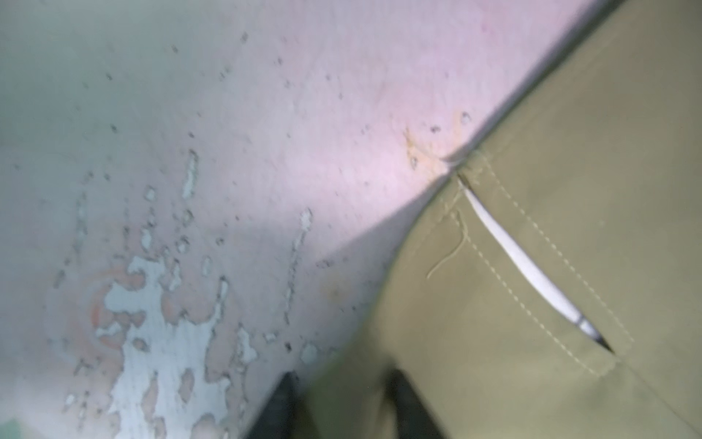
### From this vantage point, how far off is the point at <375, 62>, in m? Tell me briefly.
Relative to the camera, the point at <375, 62> sits at a depth of 0.087 meters.

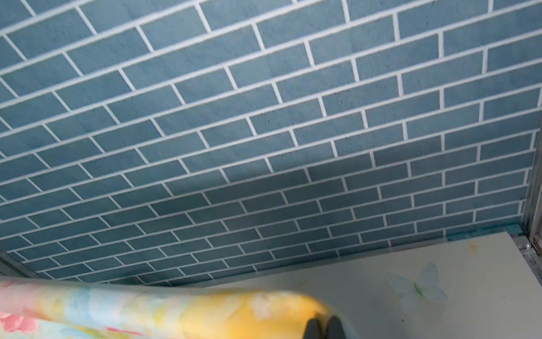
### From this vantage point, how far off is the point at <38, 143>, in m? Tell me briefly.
Relative to the camera, the point at <38, 143> sits at a depth of 0.593 meters.

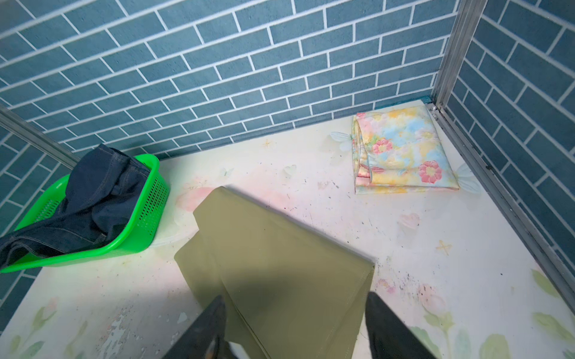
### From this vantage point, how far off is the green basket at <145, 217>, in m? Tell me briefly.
Relative to the camera, the green basket at <145, 217> sits at a depth of 0.495 meters.

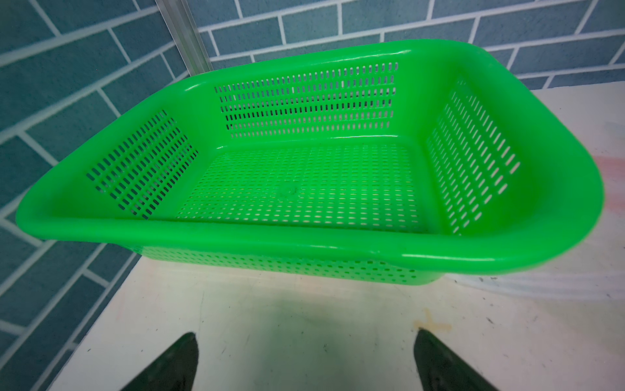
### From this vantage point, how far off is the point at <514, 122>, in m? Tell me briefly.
Relative to the camera, the point at <514, 122> sits at a depth of 0.140 meters.

